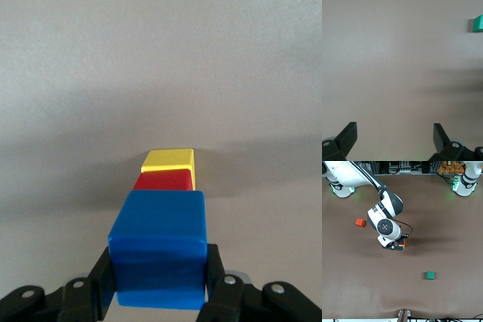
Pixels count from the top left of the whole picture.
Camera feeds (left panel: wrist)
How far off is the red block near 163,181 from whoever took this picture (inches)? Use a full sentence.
Measured from the camera, the red block near 163,181 is 9.0 in away.
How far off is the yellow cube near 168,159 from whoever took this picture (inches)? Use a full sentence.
Measured from the camera, the yellow cube near 168,159 is 10.4 in away.
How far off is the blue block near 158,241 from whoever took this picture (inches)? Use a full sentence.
Measured from the camera, the blue block near 158,241 is 5.1 in away.
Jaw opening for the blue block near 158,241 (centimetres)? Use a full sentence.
The physical width of the blue block near 158,241 comes out to 5.0 cm.
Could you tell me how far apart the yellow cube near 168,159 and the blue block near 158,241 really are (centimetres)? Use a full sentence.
Taking depth into account, the yellow cube near 168,159 and the blue block near 158,241 are 14.2 cm apart.
